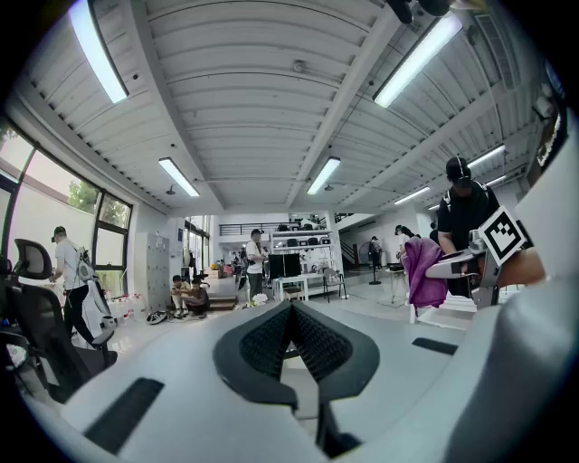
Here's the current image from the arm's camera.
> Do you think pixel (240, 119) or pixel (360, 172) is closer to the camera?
pixel (240, 119)
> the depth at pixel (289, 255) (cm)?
285
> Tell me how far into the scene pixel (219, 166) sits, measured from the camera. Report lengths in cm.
229
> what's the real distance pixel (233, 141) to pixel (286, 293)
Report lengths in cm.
312
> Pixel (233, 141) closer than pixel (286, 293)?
Yes.
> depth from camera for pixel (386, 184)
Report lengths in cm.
342
